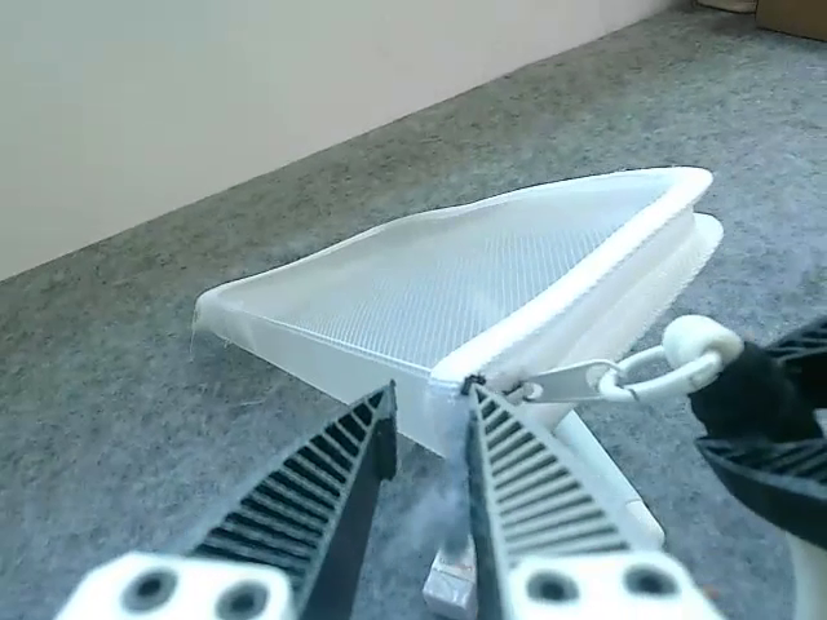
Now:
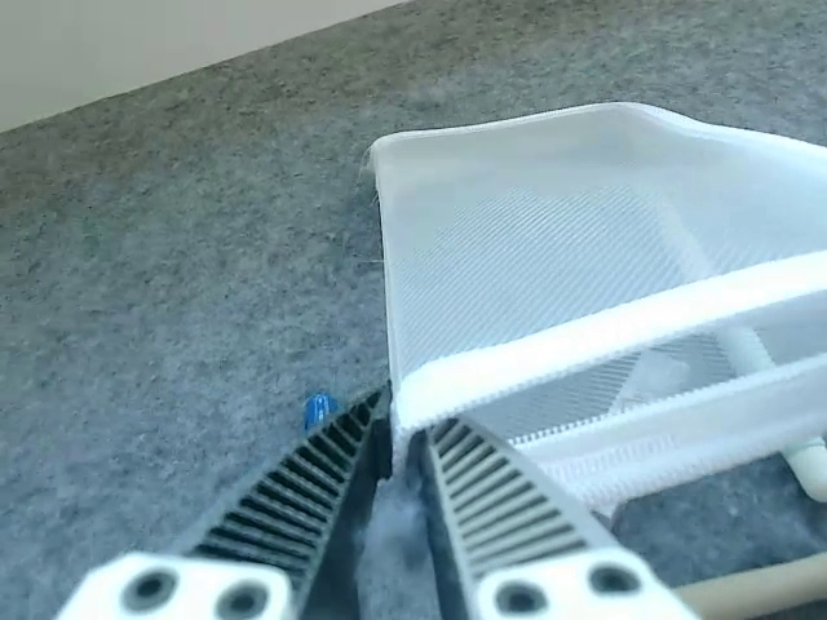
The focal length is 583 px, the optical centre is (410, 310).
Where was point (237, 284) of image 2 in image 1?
[110, 449]
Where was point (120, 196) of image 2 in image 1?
out of view
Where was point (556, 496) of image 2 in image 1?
on the gripper
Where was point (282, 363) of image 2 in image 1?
[155, 520]
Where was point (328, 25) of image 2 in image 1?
[199, 199]
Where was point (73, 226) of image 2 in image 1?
out of view
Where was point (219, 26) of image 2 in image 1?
[92, 211]
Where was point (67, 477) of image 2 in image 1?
out of view
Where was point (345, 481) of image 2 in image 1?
on the gripper
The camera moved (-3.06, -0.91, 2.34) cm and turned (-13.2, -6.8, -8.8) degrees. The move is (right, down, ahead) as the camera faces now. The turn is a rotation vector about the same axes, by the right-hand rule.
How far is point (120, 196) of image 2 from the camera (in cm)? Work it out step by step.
In image 1: out of view, so can't triangulate
Depth by eye ≈ 34.4 cm
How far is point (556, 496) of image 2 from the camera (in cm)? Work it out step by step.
In image 1: it moves with the camera, so can't triangulate
Depth by eye ≈ 9.0 cm
